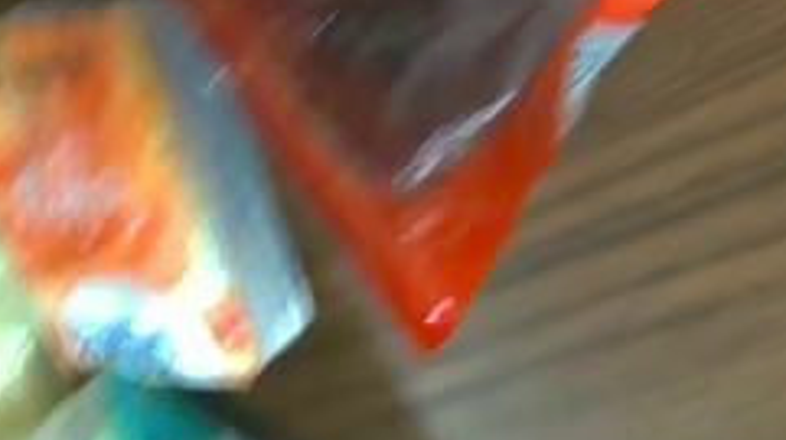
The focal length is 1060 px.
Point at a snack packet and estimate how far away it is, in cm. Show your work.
Position in the image: (99, 128)
Edges: (45, 7), (215, 384)
Size in pixels = sqrt((215 - 45)^2 + (384 - 7)^2) = 414 px
Actual size: about 7.7 cm
Depth = focal length * actual size / size in pixels = 1060 * 7.7 / 414 = 19.7 cm
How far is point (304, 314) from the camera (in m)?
0.226
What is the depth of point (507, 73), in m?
0.154
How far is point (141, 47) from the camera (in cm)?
18.0
